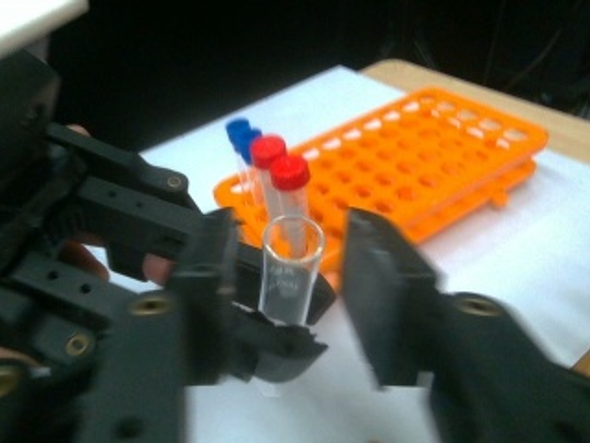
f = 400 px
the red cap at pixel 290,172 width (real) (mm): 19
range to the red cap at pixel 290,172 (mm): 206
